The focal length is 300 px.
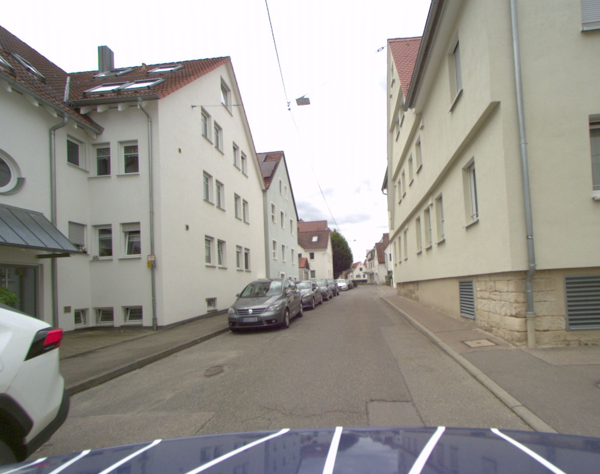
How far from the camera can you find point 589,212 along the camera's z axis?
4507mm

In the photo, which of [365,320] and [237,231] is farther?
[237,231]

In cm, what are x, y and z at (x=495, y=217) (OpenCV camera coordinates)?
(365, -37, 529)

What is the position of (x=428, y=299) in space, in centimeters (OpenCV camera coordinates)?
(499, 241, 1093)

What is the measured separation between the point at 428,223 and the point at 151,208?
9615 millimetres

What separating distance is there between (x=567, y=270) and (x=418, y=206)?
282 inches

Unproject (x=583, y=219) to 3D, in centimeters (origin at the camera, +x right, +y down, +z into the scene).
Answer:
(473, -32, 453)

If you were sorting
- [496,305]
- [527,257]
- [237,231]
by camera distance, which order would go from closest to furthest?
1. [527,257]
2. [496,305]
3. [237,231]

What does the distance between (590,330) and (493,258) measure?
195cm

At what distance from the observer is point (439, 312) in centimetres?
947

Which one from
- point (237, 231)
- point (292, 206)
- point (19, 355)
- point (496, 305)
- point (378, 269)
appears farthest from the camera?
point (378, 269)

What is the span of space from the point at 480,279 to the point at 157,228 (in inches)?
379

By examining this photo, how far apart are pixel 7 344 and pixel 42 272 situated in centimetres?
868

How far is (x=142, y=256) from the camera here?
42.6ft

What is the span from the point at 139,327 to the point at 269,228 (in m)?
12.5

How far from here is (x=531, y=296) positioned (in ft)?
14.7

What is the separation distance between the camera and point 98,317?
10.8 meters

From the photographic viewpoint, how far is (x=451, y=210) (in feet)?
26.2

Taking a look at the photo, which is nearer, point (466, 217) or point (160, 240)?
point (466, 217)

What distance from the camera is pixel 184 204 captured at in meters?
12.1

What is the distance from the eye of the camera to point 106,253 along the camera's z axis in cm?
1192

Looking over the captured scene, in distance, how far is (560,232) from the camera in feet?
15.0

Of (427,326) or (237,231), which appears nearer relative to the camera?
(427,326)
